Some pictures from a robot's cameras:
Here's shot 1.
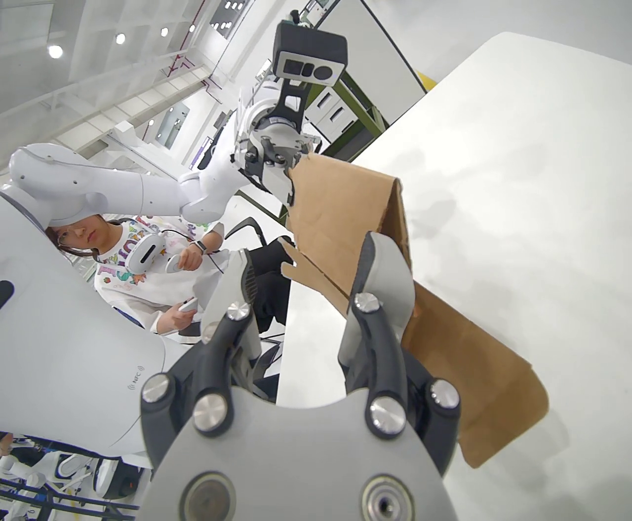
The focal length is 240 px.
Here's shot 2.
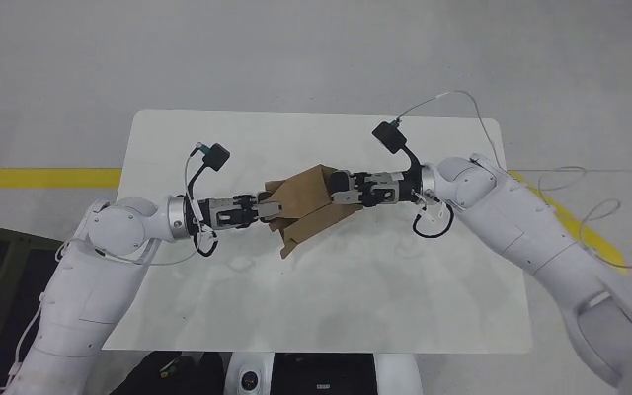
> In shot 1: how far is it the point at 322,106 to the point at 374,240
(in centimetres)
Around 161.5 centimetres
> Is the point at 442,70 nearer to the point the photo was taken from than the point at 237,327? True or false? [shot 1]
False
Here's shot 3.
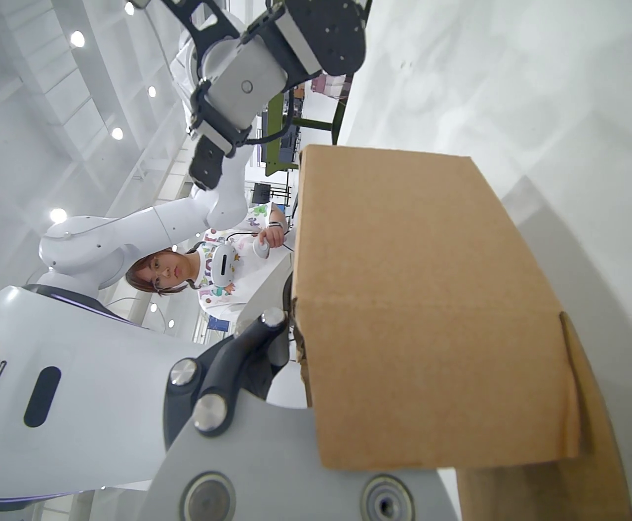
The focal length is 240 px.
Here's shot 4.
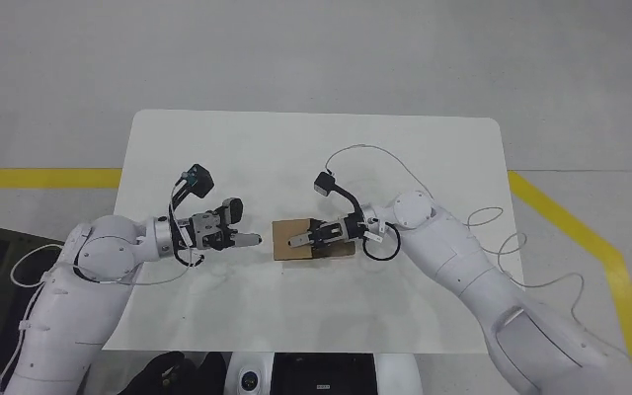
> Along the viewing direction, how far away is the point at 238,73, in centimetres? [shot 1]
Around 511.9 centimetres
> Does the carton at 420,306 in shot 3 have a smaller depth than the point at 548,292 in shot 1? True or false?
True
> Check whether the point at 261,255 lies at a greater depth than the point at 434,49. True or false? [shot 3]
True
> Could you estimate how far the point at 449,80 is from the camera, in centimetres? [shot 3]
Around 16.7 centimetres
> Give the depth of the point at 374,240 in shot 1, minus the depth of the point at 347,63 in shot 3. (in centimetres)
-4.6 centimetres
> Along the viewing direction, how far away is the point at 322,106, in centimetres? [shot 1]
Around 146.7 centimetres
